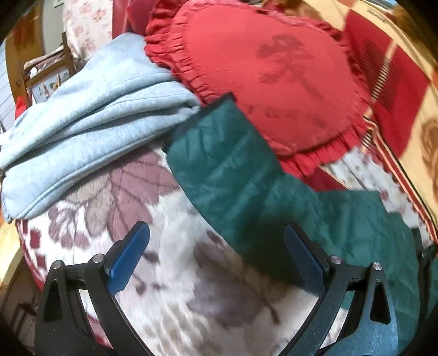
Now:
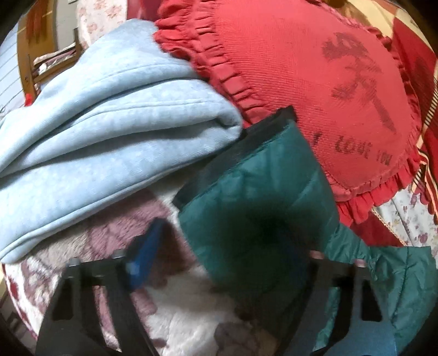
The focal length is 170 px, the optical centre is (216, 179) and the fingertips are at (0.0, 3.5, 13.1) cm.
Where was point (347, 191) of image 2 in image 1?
[286, 147]
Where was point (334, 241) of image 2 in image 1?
[280, 185]
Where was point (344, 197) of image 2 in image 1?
[284, 151]
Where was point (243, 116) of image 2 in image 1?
[202, 100]
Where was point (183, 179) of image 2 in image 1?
[168, 139]
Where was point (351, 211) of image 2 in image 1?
[298, 166]
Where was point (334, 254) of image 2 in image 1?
[282, 194]
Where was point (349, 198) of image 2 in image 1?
[290, 153]
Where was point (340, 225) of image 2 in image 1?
[285, 174]
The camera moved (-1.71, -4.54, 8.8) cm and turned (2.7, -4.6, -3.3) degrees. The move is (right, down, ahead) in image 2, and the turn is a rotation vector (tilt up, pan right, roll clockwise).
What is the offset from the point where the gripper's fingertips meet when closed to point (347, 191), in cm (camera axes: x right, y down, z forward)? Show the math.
Same point in image 1: (286, 147)
Lens distortion: too large to triangulate
Estimated depth ≈ 14.9 cm
Right of the camera ≈ 14.8 cm
Down from the camera ≈ 1.4 cm
From the fingertips = (right, down, depth) - fingertips = (14.8, 1.4, 14.9) - (0.0, 3.5, 13.1) = (14.8, -2.1, 1.8) cm
Between the fingers? no
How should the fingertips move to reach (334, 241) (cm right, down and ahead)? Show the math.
Same point in image 1: (280, 185)
Lens distortion: too large to triangulate
Estimated depth ≈ 14.9 cm
Right of the camera ≈ 13.4 cm
Down from the camera ≈ 7.0 cm
From the fingertips = (right, down, depth) - fingertips = (13.4, 7.0, 14.9) - (0.0, 3.5, 13.1) = (13.4, 3.5, 1.8) cm
Between the fingers? no
